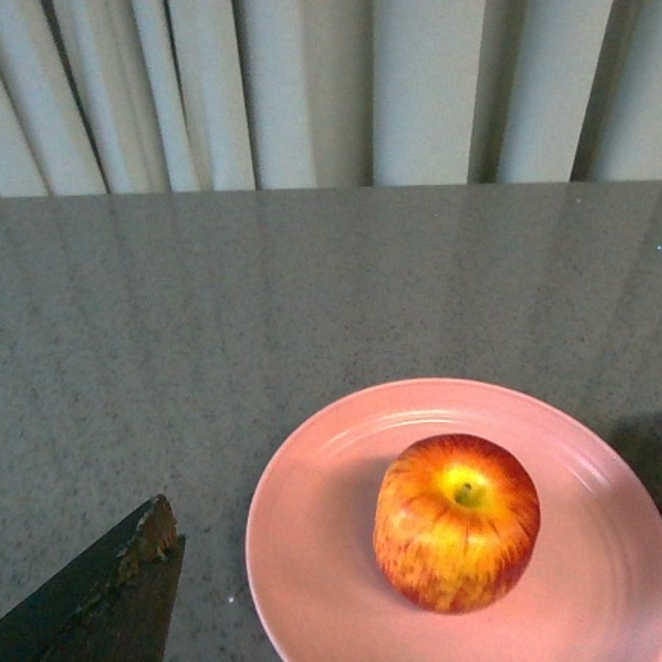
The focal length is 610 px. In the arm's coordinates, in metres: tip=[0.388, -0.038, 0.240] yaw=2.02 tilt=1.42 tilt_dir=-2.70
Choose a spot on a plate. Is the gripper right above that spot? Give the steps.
Plate: at (320, 597)
Where the gripper would land: below the picture
Offset right in the picture ≈ -0.020 m
Offset up in the picture ≈ 0.086 m
Picture right, in the arm's axes = (cos(yaw), sin(yaw)) = (cos(2.02), sin(2.02)) = (-0.434, 0.901)
Picture up, in the arm's axes = (-sin(yaw), cos(yaw)) = (-0.901, -0.434)
Move = offset right · picture right + offset up · picture up = -0.020 · (-0.434, 0.901) + 0.086 · (-0.901, -0.434) = (-0.069, -0.055) m
Goal = tip + move = (0.388, -0.038) + (-0.069, -0.055) = (0.319, -0.093) m
Length of the move = √((-0.069)² + (-0.055)²) = 0.088 m
Lined up (within 0.02 m)? 0.088 ≥ 0.02, so no
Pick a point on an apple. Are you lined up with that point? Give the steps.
Apple: at (457, 520)
Where the gripper would land: below the picture
Offset right in the picture ≈ 0.032 m
Offset up in the picture ≈ 0.082 m
Picture right, in the arm's axes = (cos(yaw), sin(yaw)) = (cos(2.02), sin(2.02)) = (-0.434, 0.901)
Picture up, in the arm's axes = (-sin(yaw), cos(yaw)) = (-0.901, -0.434)
Move = offset right · picture right + offset up · picture up = 0.032 · (-0.434, 0.901) + 0.082 · (-0.901, -0.434) = (-0.088, -0.007) m
Goal = tip + move = (0.388, -0.038) + (-0.088, -0.007) = (0.300, -0.045) m
Length of the move = √((-0.088)² + (-0.007)²) = 0.088 m
Lined up (within 0.02 m)? 0.088 ≥ 0.02, so no
